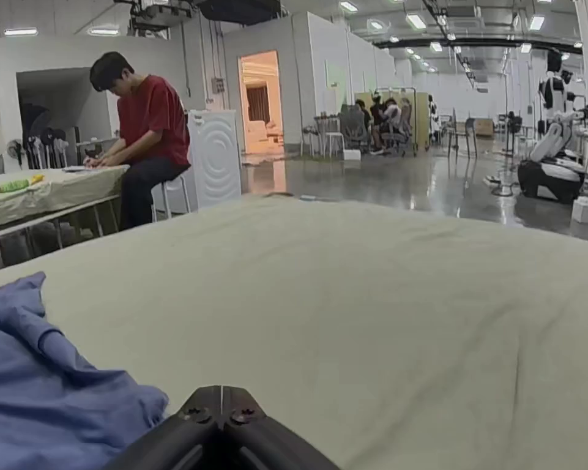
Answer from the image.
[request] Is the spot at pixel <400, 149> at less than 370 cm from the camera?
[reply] no
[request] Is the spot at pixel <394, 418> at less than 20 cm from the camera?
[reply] no
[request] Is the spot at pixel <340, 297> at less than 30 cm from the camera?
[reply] no
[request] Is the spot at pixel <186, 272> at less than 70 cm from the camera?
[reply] yes
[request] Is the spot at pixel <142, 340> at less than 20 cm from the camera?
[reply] no
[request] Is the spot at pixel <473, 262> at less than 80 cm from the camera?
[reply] yes
